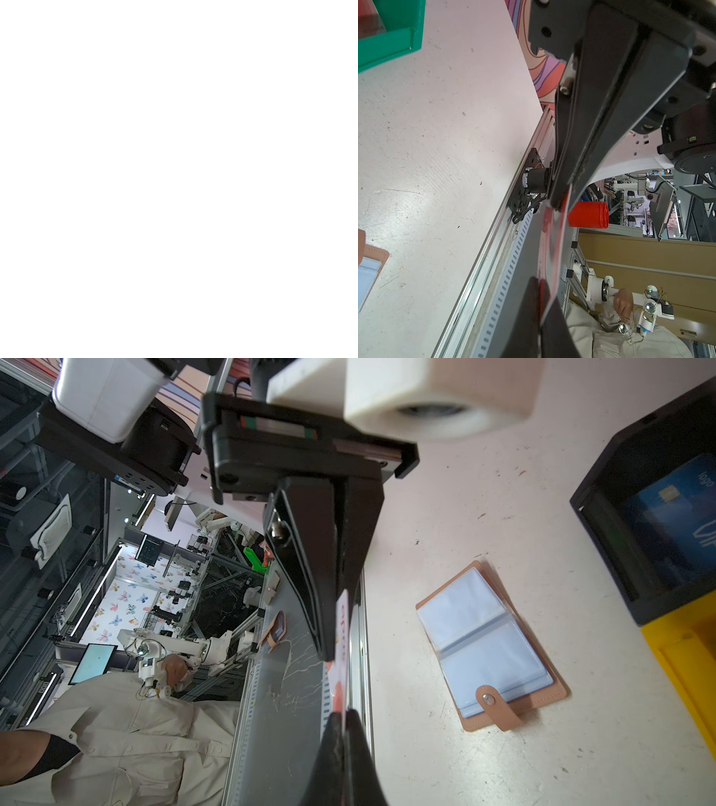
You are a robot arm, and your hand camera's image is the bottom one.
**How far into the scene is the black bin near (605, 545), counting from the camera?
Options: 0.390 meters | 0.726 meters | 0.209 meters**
0.209 meters

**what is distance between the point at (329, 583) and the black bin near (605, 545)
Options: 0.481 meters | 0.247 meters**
0.247 meters

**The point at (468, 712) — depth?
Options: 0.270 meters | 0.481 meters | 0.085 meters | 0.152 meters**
0.270 meters

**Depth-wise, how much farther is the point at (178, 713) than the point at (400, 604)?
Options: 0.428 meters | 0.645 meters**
0.428 meters

